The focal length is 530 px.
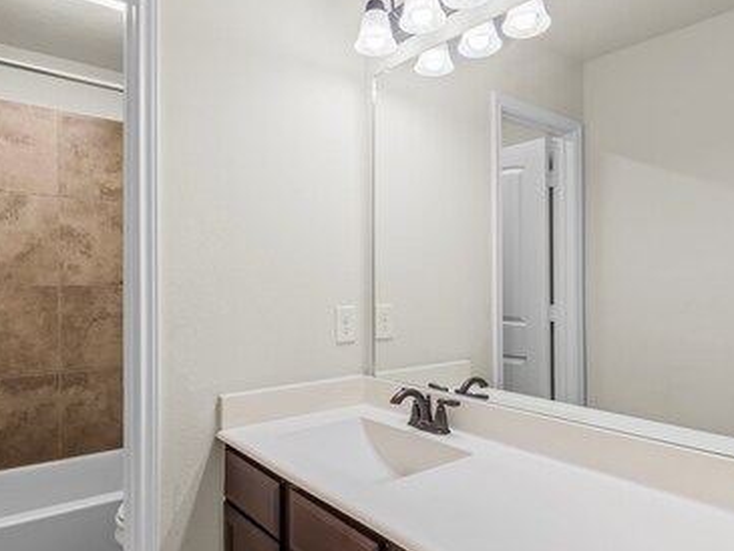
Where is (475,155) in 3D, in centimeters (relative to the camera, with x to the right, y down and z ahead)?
(33, -37, 163)

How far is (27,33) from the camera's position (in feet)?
8.34

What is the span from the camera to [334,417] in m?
1.74

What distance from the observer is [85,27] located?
250 cm

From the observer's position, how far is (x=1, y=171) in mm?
2673

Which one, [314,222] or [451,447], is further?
[314,222]

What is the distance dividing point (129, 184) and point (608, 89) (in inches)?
50.1

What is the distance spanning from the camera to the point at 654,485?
1.12 metres

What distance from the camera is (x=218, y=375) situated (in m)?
1.62

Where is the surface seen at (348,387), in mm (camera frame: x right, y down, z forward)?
(-62, 394, 1872)

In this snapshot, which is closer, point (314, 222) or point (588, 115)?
point (588, 115)

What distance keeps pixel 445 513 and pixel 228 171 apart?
3.77 feet

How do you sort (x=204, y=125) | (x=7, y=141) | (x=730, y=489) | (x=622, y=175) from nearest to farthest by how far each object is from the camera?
(x=730, y=489)
(x=622, y=175)
(x=204, y=125)
(x=7, y=141)

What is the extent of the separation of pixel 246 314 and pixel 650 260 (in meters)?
1.14

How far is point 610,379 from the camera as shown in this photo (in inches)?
50.2

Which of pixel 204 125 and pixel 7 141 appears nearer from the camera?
pixel 204 125

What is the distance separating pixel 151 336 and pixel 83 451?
1863 millimetres

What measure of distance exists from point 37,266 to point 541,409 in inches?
103

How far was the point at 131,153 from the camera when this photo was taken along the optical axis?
148cm

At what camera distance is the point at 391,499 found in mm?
1056

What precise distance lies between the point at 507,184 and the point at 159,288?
103cm

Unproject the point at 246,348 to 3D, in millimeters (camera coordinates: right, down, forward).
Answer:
(-378, 231, 1672)

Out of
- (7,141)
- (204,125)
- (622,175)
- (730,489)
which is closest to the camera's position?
(730,489)
